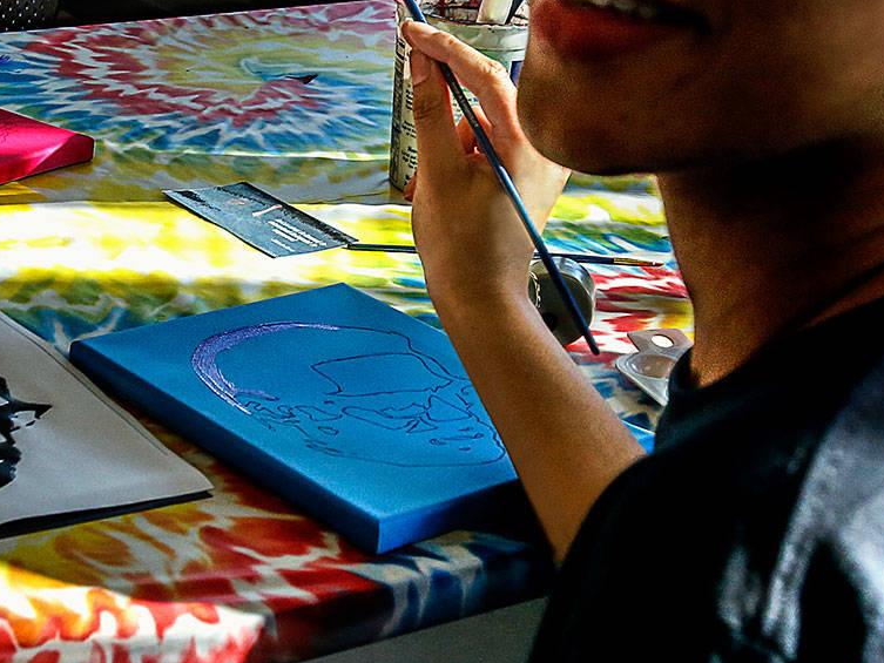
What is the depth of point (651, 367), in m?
1.285
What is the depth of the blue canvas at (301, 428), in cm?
117.3
